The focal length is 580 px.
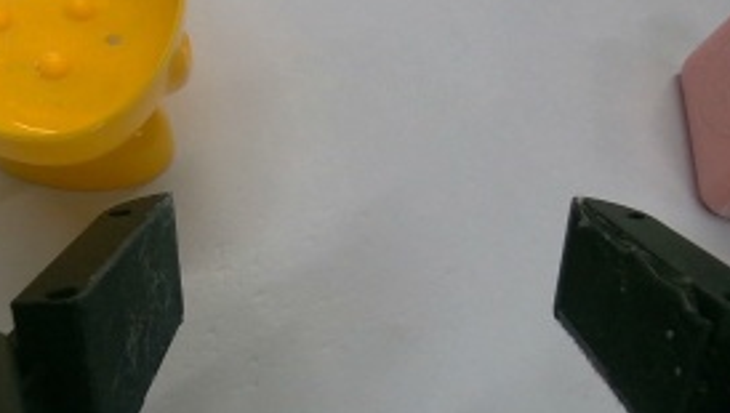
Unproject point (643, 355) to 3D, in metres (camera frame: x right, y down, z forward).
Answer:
(0.041, 0.022, 0.086)

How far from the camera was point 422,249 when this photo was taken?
0.18 metres

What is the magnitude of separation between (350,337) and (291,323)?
0.02 metres

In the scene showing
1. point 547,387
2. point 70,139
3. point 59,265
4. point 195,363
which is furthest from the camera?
point 547,387

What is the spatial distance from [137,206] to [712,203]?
19.7 cm

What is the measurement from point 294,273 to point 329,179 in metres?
0.03

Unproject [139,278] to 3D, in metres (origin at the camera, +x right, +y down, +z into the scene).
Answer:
(-0.036, 0.011, 0.089)

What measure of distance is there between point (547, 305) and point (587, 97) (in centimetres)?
9.5

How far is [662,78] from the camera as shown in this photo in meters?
0.25

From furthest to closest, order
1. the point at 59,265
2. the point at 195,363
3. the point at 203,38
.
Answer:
1. the point at 203,38
2. the point at 195,363
3. the point at 59,265

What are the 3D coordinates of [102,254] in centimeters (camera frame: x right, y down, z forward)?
(-3.8, 0.7, 8.2)

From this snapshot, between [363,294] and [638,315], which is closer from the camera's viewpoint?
[638,315]

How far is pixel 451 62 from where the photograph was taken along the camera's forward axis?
0.727ft

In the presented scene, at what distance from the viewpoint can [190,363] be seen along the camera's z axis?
0.14 m

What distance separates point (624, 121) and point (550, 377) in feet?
0.38

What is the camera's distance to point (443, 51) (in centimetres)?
22.4

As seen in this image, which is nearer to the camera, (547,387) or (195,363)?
(195,363)

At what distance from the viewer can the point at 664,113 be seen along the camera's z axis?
9.39 inches

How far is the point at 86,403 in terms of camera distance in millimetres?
72

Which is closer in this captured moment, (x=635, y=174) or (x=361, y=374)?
(x=361, y=374)

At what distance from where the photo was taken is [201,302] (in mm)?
150

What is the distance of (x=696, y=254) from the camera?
8.7cm

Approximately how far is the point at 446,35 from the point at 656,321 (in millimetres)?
167
